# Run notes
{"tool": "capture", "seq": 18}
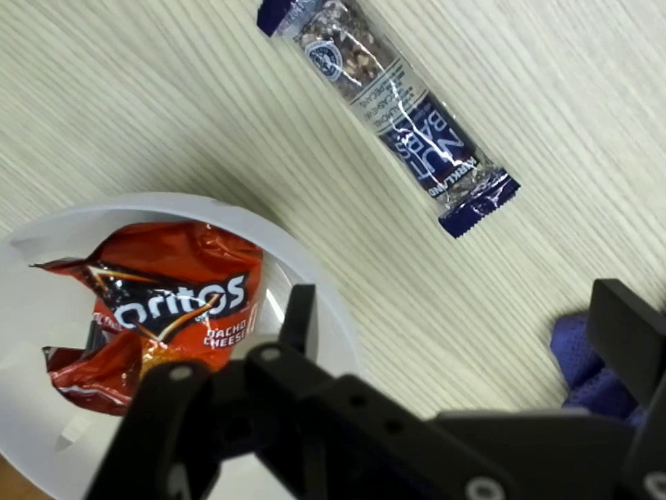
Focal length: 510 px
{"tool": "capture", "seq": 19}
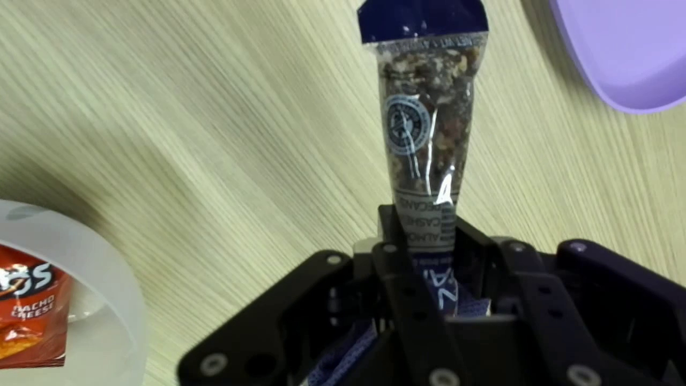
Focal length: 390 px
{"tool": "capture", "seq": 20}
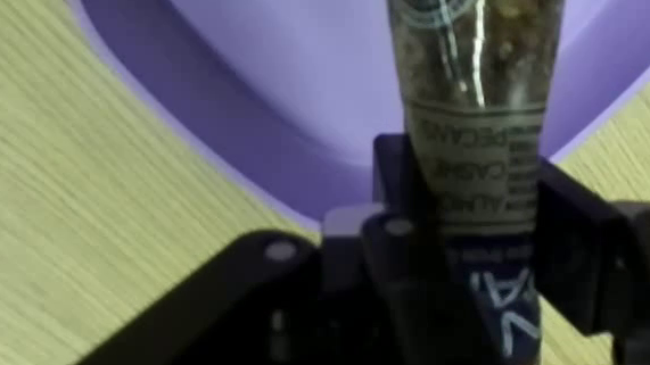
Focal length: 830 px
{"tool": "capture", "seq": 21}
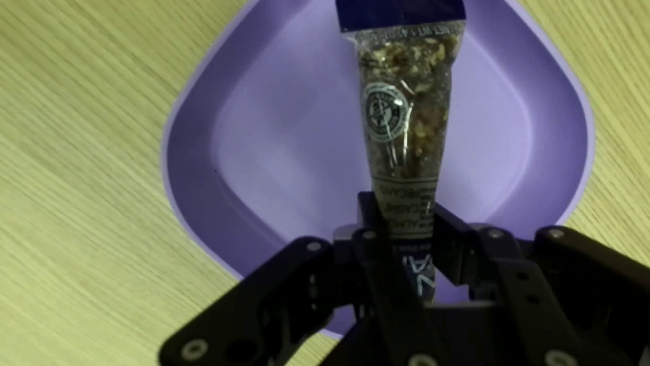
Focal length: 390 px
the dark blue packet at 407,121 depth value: 13.2 cm
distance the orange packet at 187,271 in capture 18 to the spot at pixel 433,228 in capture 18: 14.0 cm
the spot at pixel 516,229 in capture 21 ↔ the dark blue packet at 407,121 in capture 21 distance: 12.4 cm
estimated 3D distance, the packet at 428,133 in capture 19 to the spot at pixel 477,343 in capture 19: 7.0 cm
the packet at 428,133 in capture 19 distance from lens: 13.2 cm
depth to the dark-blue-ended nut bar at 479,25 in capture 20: 13.3 cm
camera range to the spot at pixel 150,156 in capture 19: 28.2 cm
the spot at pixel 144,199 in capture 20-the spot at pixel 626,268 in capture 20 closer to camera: the spot at pixel 626,268 in capture 20
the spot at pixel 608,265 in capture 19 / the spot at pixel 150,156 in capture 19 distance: 27.9 cm
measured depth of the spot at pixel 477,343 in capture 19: 8.6 cm
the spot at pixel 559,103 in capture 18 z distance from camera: 26.2 cm
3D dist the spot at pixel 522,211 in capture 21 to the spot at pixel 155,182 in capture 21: 20.7 cm
